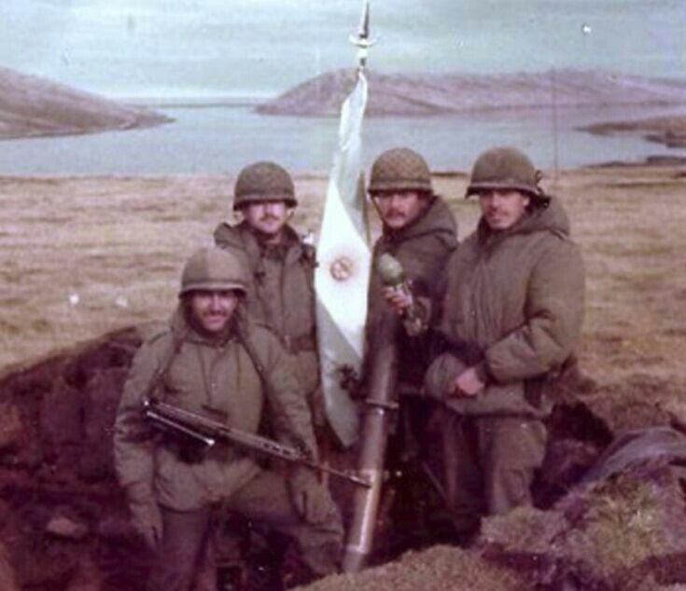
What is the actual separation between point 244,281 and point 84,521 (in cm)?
283

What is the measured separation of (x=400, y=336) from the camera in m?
7.48

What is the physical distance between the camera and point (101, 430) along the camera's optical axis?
29.9ft

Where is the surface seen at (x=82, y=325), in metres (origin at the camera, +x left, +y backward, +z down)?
(1.94, -10.38, 0.23)

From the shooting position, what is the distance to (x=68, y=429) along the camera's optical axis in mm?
9188

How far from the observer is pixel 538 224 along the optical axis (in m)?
6.55

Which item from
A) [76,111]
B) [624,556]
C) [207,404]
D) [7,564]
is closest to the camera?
[624,556]

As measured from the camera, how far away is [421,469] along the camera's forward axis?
786 centimetres

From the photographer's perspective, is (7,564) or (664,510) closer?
(664,510)

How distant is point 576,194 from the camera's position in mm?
11938

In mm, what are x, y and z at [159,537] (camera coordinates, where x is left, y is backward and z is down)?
(895, -6766, 1179)

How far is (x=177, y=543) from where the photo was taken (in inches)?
270

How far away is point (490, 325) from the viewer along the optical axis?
6.59 m

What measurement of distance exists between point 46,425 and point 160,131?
7.85 feet

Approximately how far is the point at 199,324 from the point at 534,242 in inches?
65.7

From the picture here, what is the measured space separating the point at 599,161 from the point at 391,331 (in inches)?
165

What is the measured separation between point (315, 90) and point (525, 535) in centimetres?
545

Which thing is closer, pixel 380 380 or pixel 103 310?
pixel 380 380

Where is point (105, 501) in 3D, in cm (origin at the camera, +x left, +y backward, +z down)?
(153, -900, 134)

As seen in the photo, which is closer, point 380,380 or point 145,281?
point 380,380

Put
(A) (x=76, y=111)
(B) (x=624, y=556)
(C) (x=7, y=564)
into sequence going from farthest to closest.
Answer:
(A) (x=76, y=111)
(C) (x=7, y=564)
(B) (x=624, y=556)

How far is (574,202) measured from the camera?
39.0 ft

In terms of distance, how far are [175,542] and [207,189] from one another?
5093 millimetres
